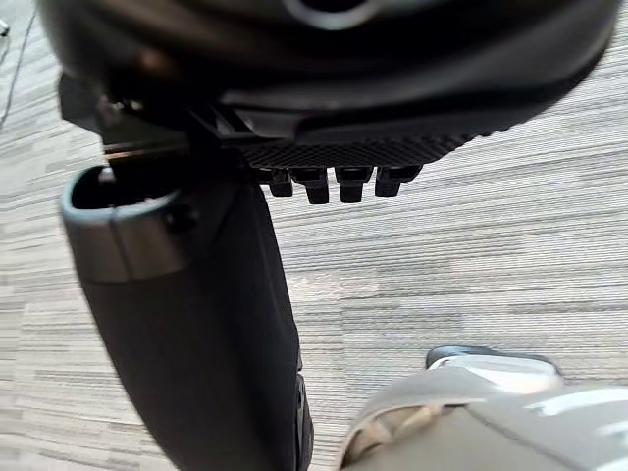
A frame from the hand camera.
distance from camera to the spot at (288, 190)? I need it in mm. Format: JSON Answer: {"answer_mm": 134}
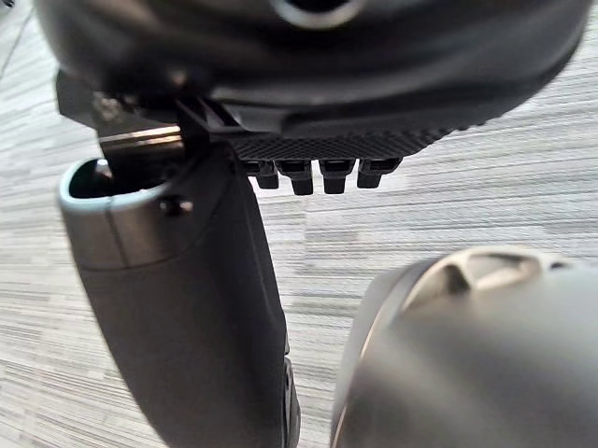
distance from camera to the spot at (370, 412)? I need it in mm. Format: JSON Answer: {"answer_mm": 137}
